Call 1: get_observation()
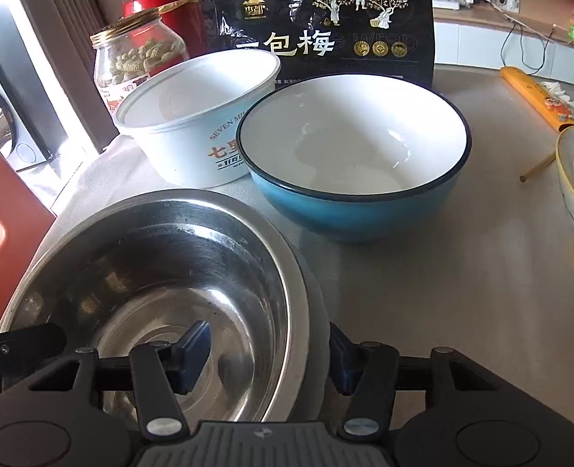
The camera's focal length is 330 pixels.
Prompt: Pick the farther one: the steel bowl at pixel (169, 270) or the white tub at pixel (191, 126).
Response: white tub

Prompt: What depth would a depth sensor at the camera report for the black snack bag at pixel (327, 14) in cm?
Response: 29.9

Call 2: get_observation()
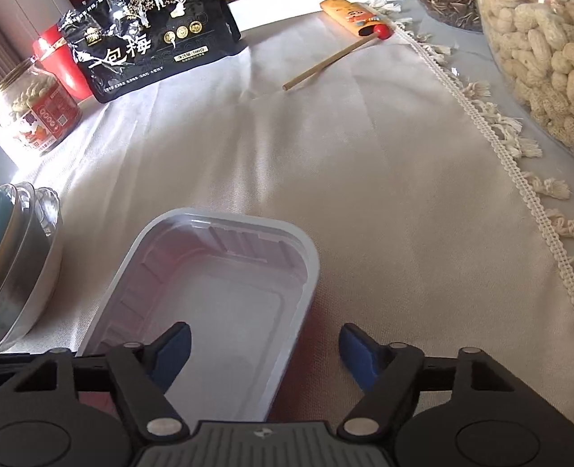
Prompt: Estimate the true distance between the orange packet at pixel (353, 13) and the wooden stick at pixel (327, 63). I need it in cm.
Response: 12.7

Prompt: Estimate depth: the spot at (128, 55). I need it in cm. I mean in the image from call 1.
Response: 30.6

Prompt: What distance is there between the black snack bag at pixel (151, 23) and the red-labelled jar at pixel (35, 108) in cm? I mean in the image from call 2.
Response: 21.1

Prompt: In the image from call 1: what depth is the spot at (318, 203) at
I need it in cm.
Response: 15.1

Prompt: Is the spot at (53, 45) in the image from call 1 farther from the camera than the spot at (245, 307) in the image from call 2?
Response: yes

